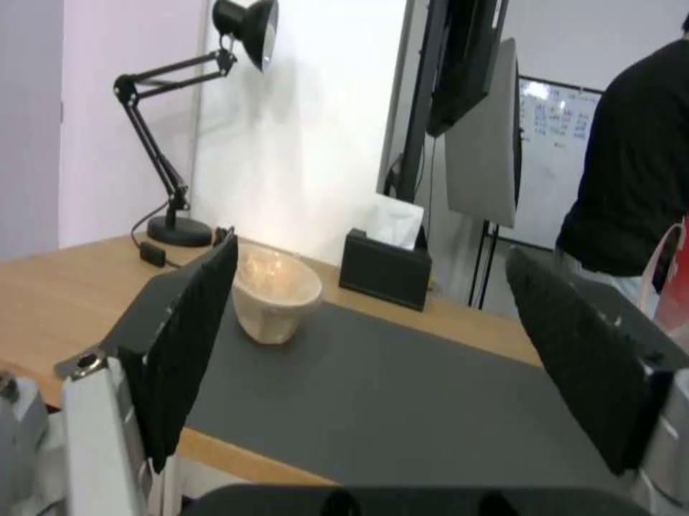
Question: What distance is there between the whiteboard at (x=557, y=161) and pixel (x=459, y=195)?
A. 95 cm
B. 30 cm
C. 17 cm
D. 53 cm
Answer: A.

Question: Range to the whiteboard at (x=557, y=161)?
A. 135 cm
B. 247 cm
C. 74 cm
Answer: B.

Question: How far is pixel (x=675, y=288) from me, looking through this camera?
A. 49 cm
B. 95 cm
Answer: A.

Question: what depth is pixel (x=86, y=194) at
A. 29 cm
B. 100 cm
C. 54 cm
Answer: B.

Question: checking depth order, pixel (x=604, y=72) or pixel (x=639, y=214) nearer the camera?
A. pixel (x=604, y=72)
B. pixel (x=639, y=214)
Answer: B.

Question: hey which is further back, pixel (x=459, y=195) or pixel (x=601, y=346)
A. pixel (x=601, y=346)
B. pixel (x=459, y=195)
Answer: B.

